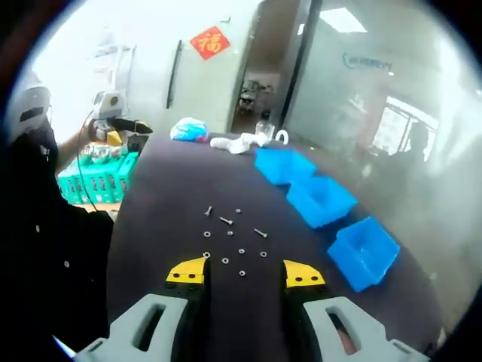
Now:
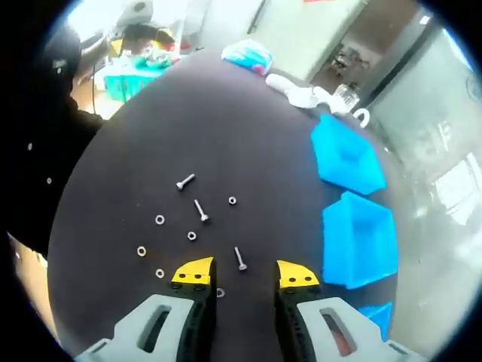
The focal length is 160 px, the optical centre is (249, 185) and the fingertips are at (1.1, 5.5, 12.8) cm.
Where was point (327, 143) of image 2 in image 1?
[267, 164]
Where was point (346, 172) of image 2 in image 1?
[286, 172]
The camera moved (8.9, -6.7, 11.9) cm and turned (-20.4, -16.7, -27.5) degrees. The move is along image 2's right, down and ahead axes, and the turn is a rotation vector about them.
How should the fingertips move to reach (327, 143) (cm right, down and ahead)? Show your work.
In image 1: (267, 164)
Lens distortion: too large to triangulate
Estimated depth ≈ 24.0 cm
Right of the camera ≈ 13.1 cm
Down from the camera ≈ -7.1 cm
Offset = (right, down, depth) - fingertips = (13.1, -7.1, 24.0) - (1.1, 5.5, 12.8) = (12.0, -12.6, 11.2) cm
Would closing now pinch that exact spot? no
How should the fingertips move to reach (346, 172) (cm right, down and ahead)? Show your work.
In image 1: (286, 172)
Lens distortion: too large to triangulate
Estimated depth ≈ 22.3 cm
Right of the camera ≈ 15.7 cm
Down from the camera ≈ -2.2 cm
Offset = (right, down, depth) - fingertips = (15.7, -2.2, 22.3) - (1.1, 5.5, 12.8) = (14.6, -7.7, 9.5) cm
Would closing now pinch that exact spot? no
